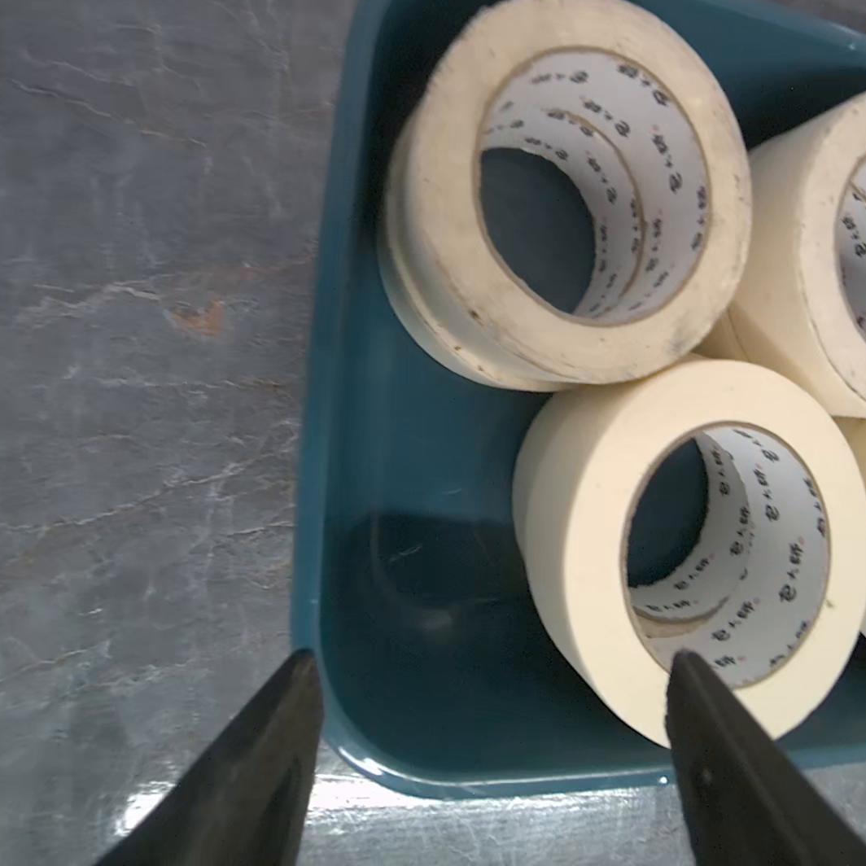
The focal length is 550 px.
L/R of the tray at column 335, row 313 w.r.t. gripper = left
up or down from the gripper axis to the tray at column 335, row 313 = up
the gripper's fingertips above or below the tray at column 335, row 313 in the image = below
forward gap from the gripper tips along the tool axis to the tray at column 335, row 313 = 8 cm
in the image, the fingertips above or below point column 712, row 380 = below
